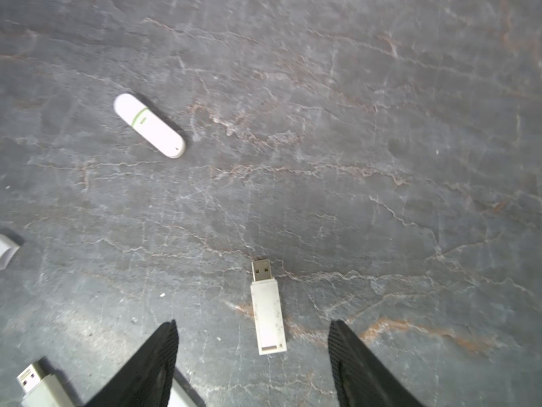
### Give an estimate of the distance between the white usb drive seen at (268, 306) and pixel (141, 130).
0.143m.

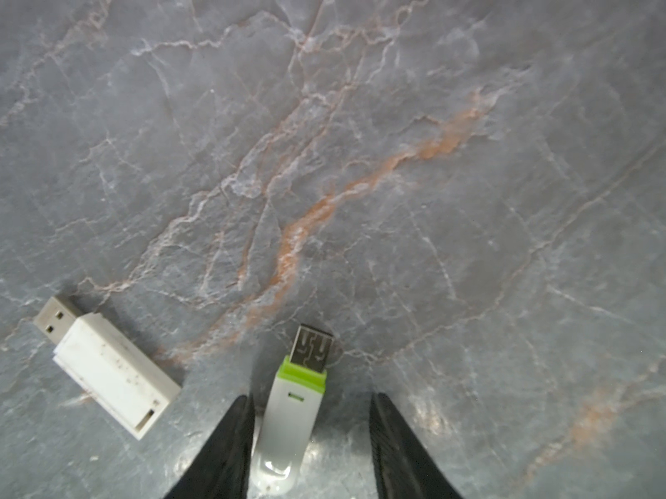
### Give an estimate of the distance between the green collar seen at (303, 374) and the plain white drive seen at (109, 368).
0.065m.

